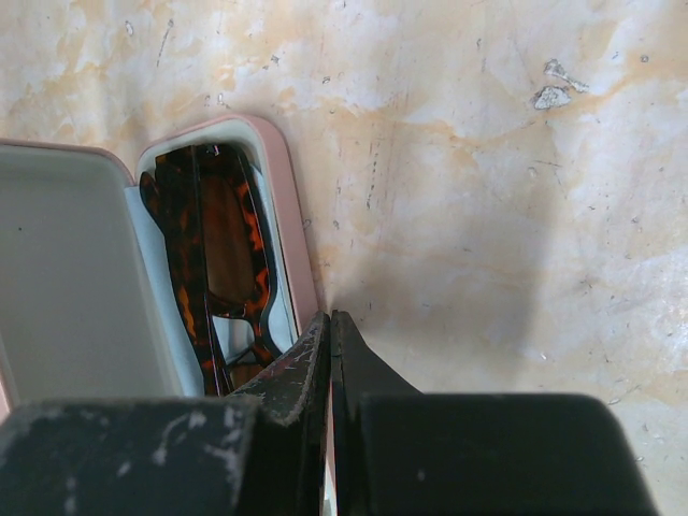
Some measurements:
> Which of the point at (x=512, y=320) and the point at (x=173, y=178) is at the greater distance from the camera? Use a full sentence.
Looking at the point at (x=512, y=320) and the point at (x=173, y=178), the one further back is the point at (x=173, y=178).
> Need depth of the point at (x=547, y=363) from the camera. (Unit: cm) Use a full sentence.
The camera sees the point at (x=547, y=363) at a depth of 12.1 cm.
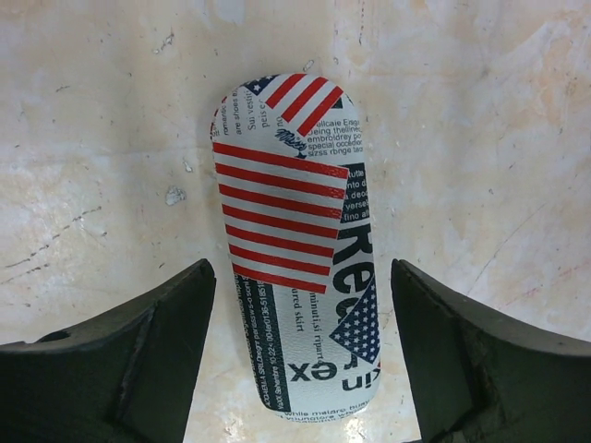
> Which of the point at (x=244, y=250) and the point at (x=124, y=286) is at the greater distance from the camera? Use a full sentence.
Looking at the point at (x=244, y=250) and the point at (x=124, y=286), the one further back is the point at (x=124, y=286).
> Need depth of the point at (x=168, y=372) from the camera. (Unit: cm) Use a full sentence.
The camera sees the point at (x=168, y=372) at a depth of 9.9 cm.
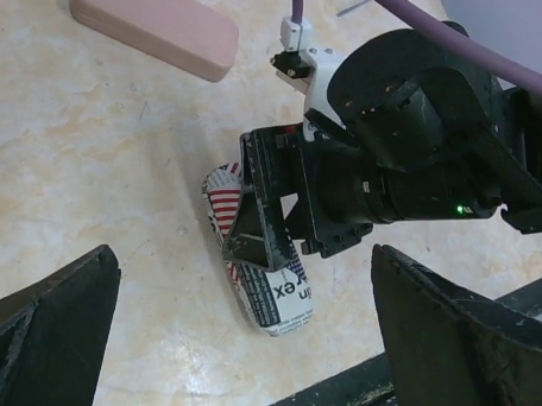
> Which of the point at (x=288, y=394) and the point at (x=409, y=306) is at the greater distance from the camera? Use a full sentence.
Looking at the point at (x=288, y=394) and the point at (x=409, y=306), the one further back is the point at (x=288, y=394).
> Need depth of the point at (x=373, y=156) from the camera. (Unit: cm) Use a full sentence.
The camera sees the point at (x=373, y=156) at a depth of 25.4 cm.
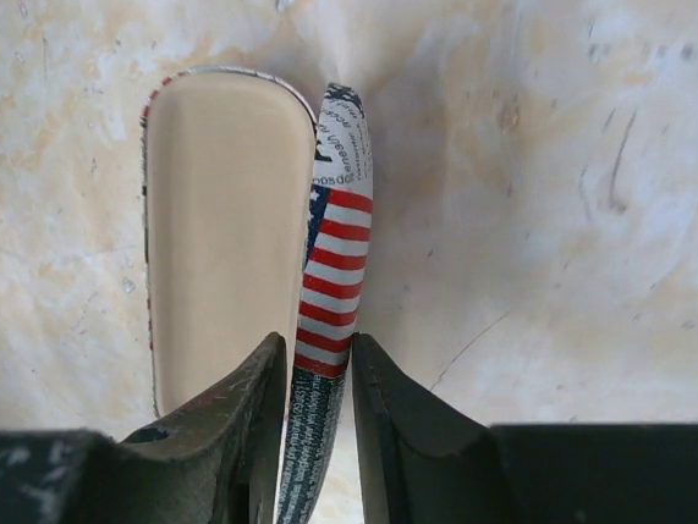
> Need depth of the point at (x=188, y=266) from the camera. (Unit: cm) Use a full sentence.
The camera sees the point at (x=188, y=266) at a depth of 17.8 cm.
